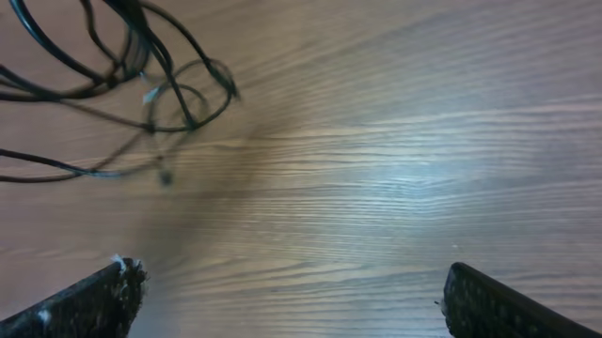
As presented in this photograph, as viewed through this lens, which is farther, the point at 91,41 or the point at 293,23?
the point at 91,41

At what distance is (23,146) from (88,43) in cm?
26.2

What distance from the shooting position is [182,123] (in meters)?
0.470

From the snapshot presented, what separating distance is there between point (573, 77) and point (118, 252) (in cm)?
63.0

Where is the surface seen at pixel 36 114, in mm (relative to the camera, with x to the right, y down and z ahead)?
(-541, -111, 624)

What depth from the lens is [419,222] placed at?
328 millimetres

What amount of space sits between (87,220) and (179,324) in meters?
0.257

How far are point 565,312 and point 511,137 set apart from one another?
0.547 feet

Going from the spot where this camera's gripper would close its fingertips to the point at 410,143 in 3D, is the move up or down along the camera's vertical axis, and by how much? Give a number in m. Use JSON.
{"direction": "up", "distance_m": 0.062}

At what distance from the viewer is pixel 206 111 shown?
0.456 m

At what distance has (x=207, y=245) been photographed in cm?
42.7

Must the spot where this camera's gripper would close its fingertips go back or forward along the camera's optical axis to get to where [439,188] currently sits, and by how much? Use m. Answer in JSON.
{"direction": "forward", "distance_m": 0.230}

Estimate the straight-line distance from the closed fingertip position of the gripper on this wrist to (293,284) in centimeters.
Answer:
29.8

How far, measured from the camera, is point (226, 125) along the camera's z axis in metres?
0.439

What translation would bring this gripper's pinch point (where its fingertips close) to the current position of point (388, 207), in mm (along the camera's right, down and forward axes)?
(102, 9, 247)

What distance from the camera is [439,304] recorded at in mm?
311

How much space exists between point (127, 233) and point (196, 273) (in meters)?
0.149

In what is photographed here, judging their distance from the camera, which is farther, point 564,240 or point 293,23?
point 293,23

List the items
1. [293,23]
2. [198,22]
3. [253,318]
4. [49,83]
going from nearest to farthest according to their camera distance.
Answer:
1. [253,318]
2. [293,23]
3. [198,22]
4. [49,83]

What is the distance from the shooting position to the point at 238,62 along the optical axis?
0.444 metres

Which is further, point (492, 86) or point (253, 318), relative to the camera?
point (253, 318)

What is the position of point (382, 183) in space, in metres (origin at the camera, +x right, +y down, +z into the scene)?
(0.096, 0.018, 0.348)

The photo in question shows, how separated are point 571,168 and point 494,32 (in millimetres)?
158

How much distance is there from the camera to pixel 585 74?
0.950ft

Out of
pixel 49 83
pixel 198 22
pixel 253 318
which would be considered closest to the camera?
pixel 253 318

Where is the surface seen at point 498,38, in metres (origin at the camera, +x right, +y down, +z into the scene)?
(0.212, -0.137, 0.321)

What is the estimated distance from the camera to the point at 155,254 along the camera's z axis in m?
0.460
